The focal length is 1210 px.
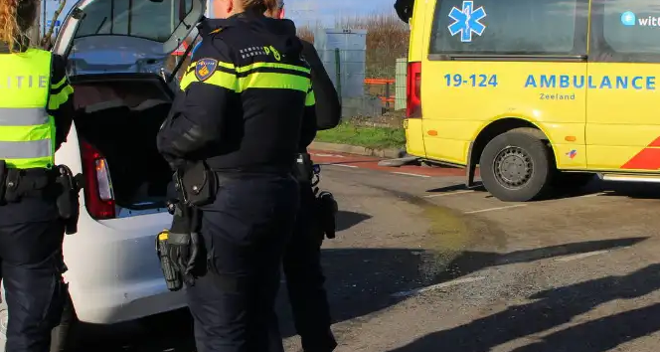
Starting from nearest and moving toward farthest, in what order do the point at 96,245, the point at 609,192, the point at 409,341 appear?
1. the point at 96,245
2. the point at 409,341
3. the point at 609,192

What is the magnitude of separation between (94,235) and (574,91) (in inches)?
306

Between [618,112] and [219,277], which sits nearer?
[219,277]

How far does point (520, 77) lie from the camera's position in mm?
12576

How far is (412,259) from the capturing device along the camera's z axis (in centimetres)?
928

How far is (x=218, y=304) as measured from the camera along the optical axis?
4144mm

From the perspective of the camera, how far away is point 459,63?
12844mm

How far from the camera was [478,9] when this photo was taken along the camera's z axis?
42.0 feet

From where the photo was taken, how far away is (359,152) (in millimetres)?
20086

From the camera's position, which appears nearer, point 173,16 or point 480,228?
point 173,16

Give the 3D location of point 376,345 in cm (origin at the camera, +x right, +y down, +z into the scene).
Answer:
(25, 91, 652)

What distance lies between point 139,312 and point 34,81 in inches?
69.0

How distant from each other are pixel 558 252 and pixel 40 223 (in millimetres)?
6004

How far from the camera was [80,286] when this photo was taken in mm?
5545

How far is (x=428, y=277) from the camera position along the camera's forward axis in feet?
27.8

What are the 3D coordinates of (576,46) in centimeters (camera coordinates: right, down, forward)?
(252, -133, 1237)

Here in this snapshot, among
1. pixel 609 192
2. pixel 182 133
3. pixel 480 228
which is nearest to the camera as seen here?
pixel 182 133

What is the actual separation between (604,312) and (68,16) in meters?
3.58

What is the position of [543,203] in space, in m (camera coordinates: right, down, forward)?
(2.25, 0.29, 12.76)

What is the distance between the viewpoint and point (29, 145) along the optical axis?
14.0 feet

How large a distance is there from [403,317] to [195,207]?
3.33 m

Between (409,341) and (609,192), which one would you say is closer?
(409,341)

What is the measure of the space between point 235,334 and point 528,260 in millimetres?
5302
